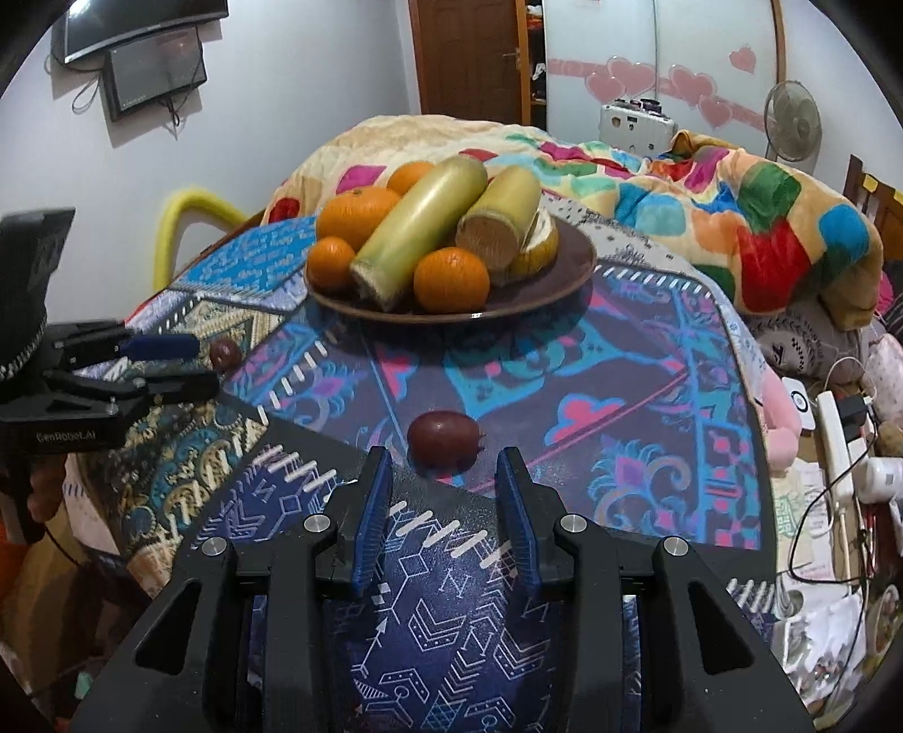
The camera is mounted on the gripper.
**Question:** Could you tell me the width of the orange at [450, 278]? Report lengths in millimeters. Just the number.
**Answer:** 36

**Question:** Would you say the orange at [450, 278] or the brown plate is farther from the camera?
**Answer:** brown plate

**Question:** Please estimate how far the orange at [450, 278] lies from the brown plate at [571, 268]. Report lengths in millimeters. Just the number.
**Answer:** 88

